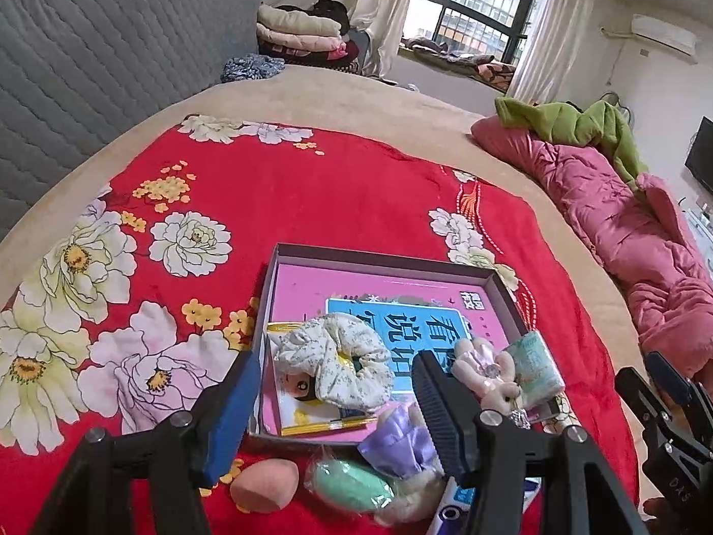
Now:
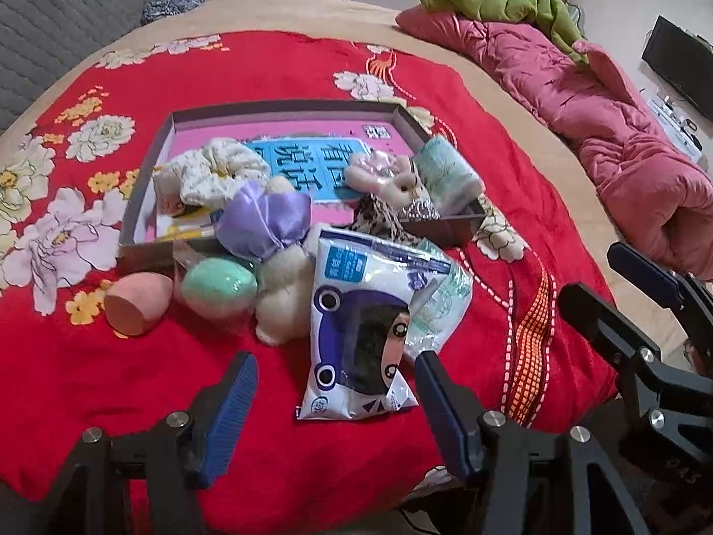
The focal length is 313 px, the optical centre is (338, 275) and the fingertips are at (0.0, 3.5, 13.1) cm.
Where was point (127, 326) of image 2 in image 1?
[254, 506]
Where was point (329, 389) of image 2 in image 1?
out of view
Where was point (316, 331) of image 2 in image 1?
[434, 531]
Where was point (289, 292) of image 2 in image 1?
[414, 498]
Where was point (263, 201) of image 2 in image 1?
[412, 435]
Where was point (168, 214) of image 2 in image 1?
[290, 392]
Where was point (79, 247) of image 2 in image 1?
[185, 404]
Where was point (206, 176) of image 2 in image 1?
[341, 372]
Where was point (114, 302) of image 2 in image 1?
[249, 493]
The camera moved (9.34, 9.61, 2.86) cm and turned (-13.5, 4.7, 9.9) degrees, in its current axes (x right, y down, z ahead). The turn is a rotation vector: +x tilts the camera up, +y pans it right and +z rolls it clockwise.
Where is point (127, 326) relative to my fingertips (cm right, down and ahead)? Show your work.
Same point in image 1: (254, 506)
Lens distortion: too large to triangulate
Estimated depth ~ 17.5 cm
Right of the camera ~ -14.2 cm
Down from the camera ~ 3.5 cm
Offset = (right, down, depth) - fingertips = (-14.2, 3.5, 17.5) - (0.0, 3.5, 13.1) = (-14.2, 0.0, 4.4) cm
Between the fingers? no
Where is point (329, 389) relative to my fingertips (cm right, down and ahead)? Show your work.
Same point in image 1: out of view, so can't triangulate
Estimated depth ~ 17.0 cm
Right of the camera ~ -0.5 cm
Down from the camera ~ 6.5 cm
Offset = (right, down, depth) - fingertips = (-0.5, 6.5, 17.0) - (0.0, 3.5, 13.1) = (-0.5, 3.0, 3.9) cm
Between the fingers? no
